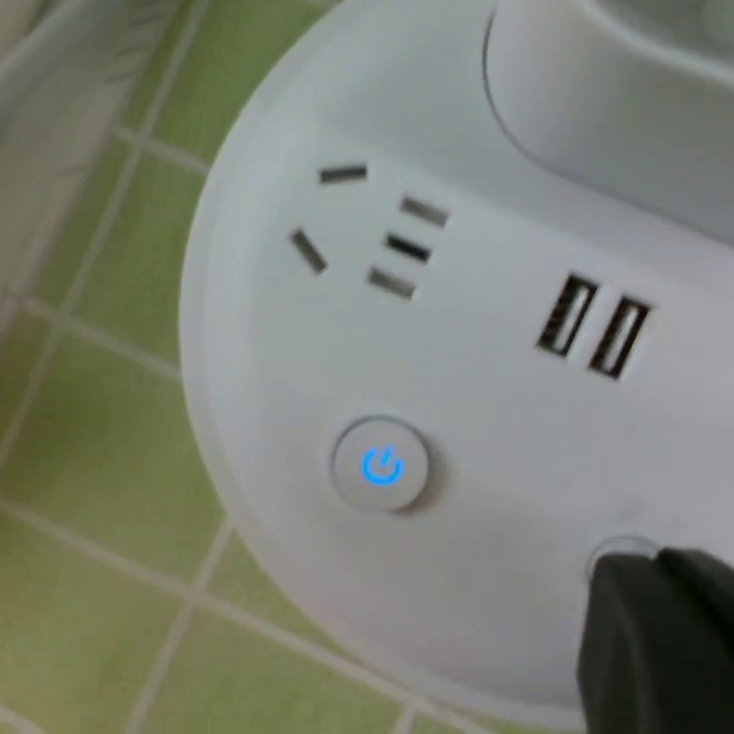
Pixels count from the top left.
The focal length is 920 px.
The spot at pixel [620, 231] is 31 millimeters above the tabletop.
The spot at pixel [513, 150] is 31 millimeters above the tabletop.
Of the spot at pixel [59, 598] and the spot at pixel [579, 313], the spot at pixel [579, 313] is higher.
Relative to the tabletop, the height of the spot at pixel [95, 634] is 0 millimeters.
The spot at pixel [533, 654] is 30 millimeters above the tabletop.
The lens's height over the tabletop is 179 millimeters.
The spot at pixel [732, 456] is 31 millimeters above the tabletop.
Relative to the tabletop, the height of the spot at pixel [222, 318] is 29 millimeters.
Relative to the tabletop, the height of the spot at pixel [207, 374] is 27 millimeters.
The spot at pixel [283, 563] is 28 millimeters above the tabletop.
